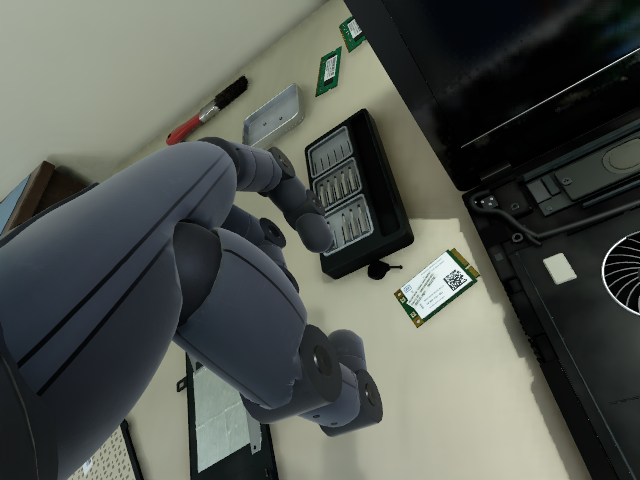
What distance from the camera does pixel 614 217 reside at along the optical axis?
18.4 cm

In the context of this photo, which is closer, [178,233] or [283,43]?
[178,233]

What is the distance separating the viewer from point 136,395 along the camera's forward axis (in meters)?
0.07

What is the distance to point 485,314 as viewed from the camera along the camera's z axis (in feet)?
0.72

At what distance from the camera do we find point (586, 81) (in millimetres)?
190

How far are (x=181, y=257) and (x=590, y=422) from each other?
0.18m

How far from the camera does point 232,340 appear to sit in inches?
3.44

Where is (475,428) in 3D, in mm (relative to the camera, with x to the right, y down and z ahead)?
(82, 99, 199)

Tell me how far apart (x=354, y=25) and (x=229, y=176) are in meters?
0.41

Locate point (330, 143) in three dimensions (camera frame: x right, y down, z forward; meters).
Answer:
(0.010, -0.092, 0.362)

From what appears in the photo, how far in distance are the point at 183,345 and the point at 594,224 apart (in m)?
0.20

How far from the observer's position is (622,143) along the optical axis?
193mm

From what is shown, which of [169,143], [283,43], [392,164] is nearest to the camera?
[392,164]

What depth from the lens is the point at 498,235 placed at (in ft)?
0.70

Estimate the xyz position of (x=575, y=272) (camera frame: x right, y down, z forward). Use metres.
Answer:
(0.124, 0.016, 0.184)

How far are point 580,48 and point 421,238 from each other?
5.38 inches

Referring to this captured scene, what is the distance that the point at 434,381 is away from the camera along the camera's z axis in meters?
0.22

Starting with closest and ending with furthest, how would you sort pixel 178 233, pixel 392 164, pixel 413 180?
pixel 178 233 < pixel 413 180 < pixel 392 164

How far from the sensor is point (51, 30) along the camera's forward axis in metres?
0.55

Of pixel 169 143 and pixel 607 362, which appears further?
pixel 169 143

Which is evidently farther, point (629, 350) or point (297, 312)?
point (629, 350)

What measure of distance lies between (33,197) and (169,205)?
2.581 feet

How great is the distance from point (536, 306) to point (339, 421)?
0.12m
